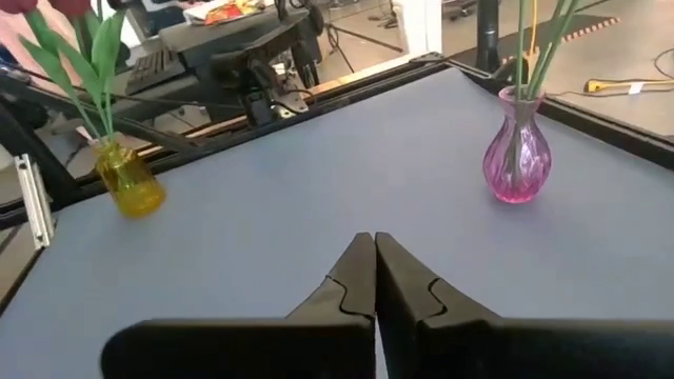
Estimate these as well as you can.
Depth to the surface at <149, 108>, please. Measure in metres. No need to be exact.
0.84
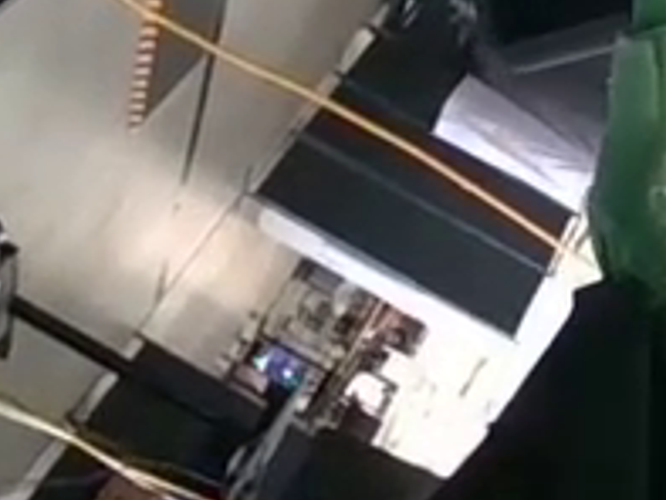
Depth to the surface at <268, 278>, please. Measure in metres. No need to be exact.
5.76
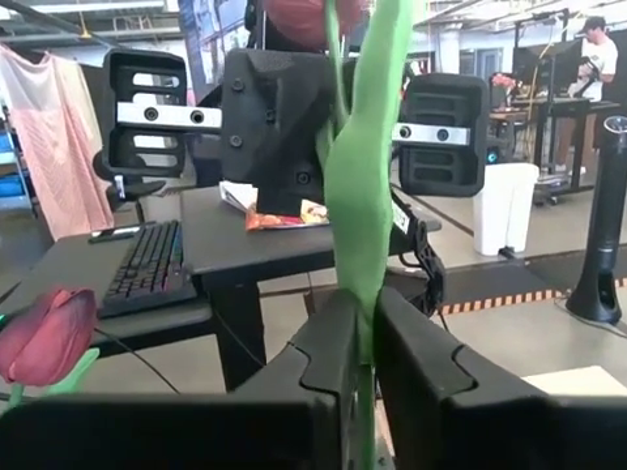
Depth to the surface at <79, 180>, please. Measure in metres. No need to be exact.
3.63
